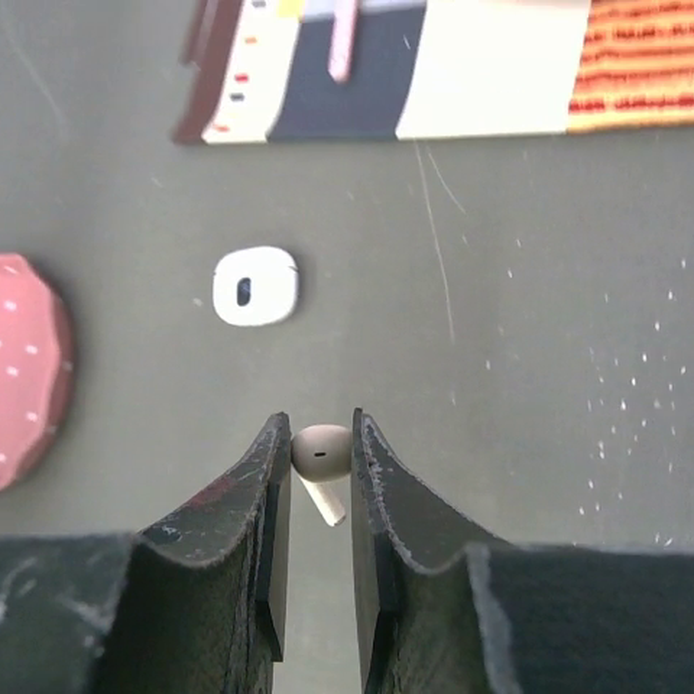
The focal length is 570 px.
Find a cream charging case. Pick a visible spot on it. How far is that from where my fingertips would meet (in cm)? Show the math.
Where the fingertips would meet: pixel (325, 428), depth ≈ 14.9 cm
Cream charging case: pixel (255, 289), depth ≈ 32.9 cm
Ahead = object depth − fingertip depth = 32.9 − 14.9 = 18.0 cm
Right of the fingertips ≈ -4.5 cm
Down from the fingertips ≈ -5.6 cm
Distance = √(ahead² + right² + down²) = √(18.0² + (-4.5)² + (-5.6)²) = 19.4 cm
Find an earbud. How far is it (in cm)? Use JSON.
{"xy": [321, 447], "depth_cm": 14.9}
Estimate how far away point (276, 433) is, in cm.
12.7
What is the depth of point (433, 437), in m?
0.291
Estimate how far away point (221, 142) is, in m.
0.386
